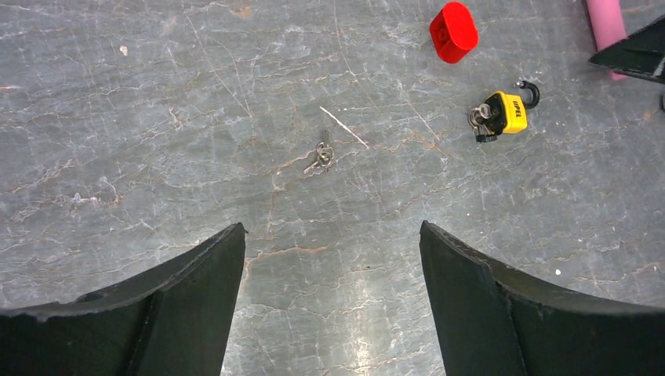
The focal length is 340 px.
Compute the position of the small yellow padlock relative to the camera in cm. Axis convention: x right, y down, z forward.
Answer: (19.7, -9.0, 39.1)
